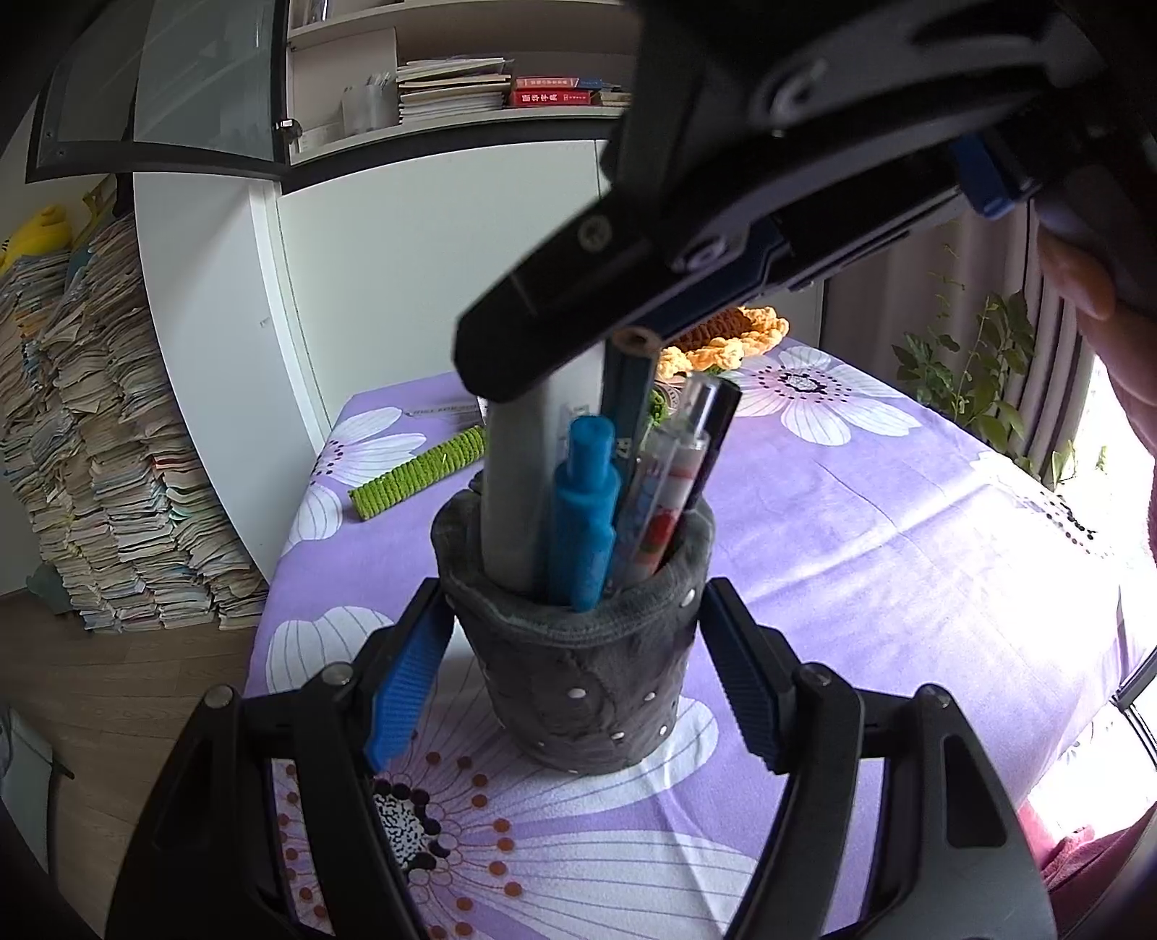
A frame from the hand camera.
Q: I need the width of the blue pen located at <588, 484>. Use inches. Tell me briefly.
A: The real-world width of the blue pen located at <588, 484> is close to 0.4 in.
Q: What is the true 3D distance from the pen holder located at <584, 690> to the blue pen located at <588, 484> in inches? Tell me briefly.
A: The pen holder located at <584, 690> and the blue pen located at <588, 484> are 1.9 in apart.
